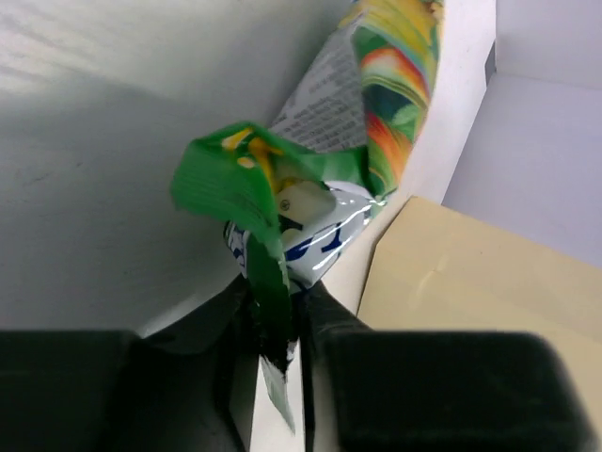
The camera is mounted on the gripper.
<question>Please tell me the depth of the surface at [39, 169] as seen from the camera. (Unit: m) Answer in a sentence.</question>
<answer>The estimated depth of the surface at [39, 169] from the camera is 0.079 m.</answer>
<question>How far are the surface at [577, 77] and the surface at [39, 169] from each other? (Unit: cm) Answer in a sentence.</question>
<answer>As the crow flies, the surface at [577, 77] to the surface at [39, 169] is 69.5 cm.</answer>
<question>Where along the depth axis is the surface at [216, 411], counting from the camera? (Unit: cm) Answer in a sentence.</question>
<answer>In this image, the depth of the surface at [216, 411] is roughly 6.3 cm.</answer>
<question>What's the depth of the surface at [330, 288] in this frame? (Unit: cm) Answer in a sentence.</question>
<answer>Looking through the camera, the surface at [330, 288] is about 28.1 cm away.</answer>
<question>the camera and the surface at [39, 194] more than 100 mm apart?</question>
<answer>no</answer>
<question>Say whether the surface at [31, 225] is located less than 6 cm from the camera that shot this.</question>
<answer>no</answer>
